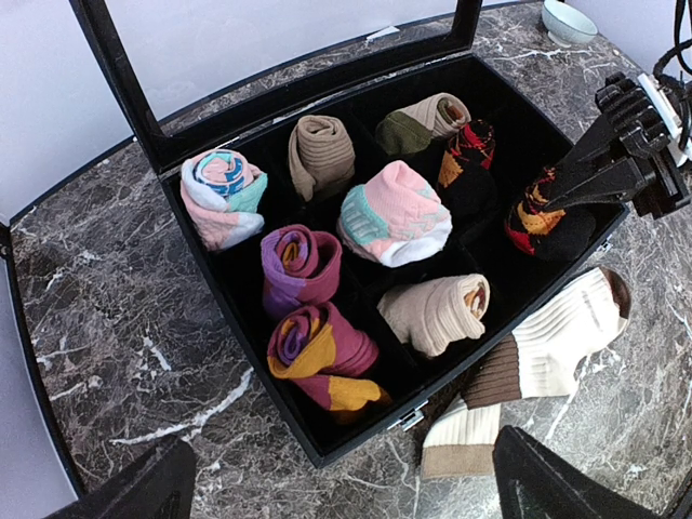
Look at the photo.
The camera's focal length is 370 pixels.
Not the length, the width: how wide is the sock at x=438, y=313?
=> 7 cm
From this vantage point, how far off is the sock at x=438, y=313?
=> 22 cm
